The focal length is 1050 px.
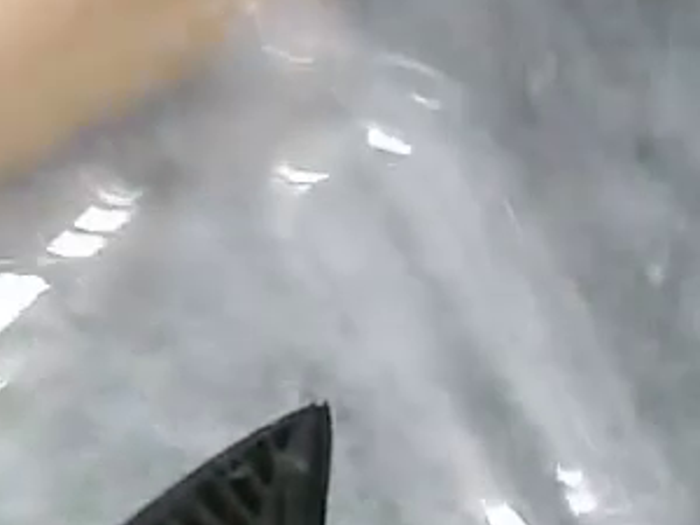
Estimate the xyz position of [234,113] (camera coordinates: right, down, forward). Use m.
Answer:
(-0.022, -0.028, 0.203)

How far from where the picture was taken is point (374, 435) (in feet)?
0.667

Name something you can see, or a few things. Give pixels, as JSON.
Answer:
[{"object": "clear bottle", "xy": [435, 323]}]

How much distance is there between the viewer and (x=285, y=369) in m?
0.205

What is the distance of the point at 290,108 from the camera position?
0.200 m

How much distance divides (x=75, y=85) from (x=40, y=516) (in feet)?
0.284

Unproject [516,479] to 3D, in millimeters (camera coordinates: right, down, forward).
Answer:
(32, 42, 199)

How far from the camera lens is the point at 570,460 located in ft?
0.646

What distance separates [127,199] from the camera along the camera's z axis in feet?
0.682

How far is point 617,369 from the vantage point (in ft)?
0.635

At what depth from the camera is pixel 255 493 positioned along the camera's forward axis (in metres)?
0.112

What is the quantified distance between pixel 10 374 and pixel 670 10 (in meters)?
0.145

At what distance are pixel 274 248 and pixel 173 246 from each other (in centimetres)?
2.0

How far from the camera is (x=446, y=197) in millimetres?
196
